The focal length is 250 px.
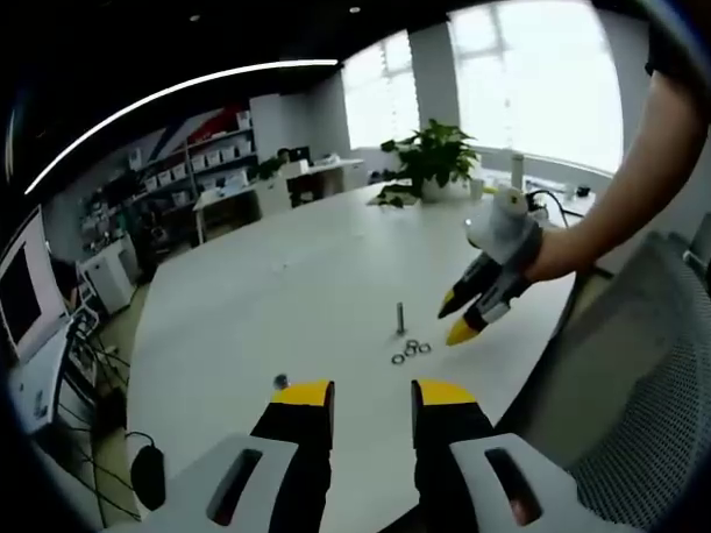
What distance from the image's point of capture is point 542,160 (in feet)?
5.257

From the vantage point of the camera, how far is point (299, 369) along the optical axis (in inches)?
13.35

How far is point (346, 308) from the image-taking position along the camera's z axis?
0.453 meters

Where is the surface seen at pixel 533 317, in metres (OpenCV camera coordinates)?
(0.308, 0.087, 0.339)

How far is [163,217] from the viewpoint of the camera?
373.5 centimetres

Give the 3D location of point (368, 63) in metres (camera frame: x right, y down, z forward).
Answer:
(0.142, -3.156, 2.857)

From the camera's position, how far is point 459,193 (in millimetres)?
1076

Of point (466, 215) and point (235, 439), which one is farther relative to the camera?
point (466, 215)

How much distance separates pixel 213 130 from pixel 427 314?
5540 millimetres

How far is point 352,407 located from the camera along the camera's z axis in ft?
0.895

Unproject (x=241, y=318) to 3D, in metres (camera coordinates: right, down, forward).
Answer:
(-0.240, 0.107, 0.469)

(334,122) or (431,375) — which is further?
(334,122)

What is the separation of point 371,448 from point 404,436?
0.129 ft

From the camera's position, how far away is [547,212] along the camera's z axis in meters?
0.629

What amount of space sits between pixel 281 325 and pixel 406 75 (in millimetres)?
3425

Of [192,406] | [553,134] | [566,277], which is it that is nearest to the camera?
[192,406]

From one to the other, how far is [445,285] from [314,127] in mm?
5283

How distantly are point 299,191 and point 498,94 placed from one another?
3.193 meters

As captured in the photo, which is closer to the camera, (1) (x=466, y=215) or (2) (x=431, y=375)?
(2) (x=431, y=375)

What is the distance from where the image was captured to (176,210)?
152.06 inches

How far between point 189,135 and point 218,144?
0.762 metres

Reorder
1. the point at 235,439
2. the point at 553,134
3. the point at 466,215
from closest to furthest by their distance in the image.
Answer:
1. the point at 235,439
2. the point at 466,215
3. the point at 553,134

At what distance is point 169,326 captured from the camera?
0.470 m
